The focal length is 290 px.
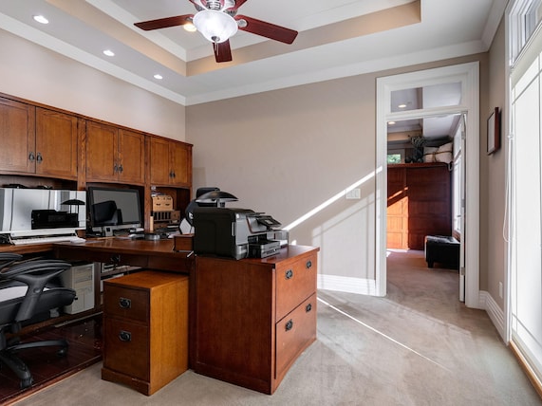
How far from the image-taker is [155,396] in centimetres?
165

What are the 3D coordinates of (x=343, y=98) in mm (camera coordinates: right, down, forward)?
(924, -1332, 3646)

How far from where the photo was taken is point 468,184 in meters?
3.03

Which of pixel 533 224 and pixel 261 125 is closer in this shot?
pixel 533 224

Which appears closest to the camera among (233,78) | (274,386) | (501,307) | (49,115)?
(274,386)

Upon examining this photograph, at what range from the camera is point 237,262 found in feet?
5.69

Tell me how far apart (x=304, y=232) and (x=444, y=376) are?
90.8 inches

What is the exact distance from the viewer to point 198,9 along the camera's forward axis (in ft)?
6.95

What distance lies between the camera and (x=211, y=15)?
1916 mm

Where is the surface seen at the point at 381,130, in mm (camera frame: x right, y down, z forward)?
(1332, -873, 3433)

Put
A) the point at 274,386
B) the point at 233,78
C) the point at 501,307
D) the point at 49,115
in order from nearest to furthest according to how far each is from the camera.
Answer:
1. the point at 274,386
2. the point at 501,307
3. the point at 49,115
4. the point at 233,78

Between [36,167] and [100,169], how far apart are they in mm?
600

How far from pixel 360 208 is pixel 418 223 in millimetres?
4128

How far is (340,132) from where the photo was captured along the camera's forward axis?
3666mm

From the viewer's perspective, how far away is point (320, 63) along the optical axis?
3552mm

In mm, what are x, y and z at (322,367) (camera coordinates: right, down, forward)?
(345, 1096, 1912)

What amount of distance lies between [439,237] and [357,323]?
3.65 metres

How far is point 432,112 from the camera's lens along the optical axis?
3.16m

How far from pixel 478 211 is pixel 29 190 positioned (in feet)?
14.3

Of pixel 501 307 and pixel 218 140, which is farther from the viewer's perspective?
pixel 218 140

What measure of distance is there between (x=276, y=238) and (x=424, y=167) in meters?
5.93

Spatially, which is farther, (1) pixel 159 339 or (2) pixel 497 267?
(2) pixel 497 267

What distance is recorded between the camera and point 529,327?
1878 millimetres
